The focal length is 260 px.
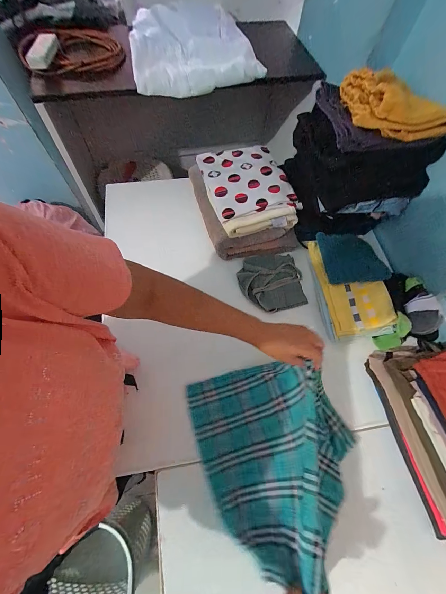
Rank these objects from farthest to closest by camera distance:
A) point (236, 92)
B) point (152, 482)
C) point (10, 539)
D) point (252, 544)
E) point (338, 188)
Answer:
point (152, 482)
point (236, 92)
point (338, 188)
point (252, 544)
point (10, 539)

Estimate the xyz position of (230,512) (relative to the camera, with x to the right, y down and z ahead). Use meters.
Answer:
(0.015, 0.406, 0.488)

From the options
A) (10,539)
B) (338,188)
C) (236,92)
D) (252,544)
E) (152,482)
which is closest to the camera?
(10,539)

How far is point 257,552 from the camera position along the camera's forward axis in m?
0.451

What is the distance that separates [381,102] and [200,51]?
19.15 inches

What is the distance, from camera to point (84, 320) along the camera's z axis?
0.305 meters

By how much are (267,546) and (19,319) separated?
1.737ft

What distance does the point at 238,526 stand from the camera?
1.566 ft

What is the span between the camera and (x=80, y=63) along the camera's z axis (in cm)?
62.4

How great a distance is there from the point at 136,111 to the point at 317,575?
1.023 m

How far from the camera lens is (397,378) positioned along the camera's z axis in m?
0.548

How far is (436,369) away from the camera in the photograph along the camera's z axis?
48.9cm

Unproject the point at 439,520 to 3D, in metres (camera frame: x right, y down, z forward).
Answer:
(0.399, 0.413, 0.479)

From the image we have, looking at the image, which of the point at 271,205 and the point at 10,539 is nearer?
the point at 10,539

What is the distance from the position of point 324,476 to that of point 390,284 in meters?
0.514

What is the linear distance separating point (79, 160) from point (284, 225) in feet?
2.891

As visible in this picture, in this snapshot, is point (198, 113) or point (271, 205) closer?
point (271, 205)

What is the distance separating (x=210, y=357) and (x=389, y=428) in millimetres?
422

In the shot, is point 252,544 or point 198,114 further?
point 198,114

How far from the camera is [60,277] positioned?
0.254 meters

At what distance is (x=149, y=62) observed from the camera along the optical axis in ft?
2.004

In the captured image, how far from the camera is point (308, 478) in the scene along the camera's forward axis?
393 mm

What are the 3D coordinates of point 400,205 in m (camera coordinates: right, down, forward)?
(0.427, -0.221, 0.622)
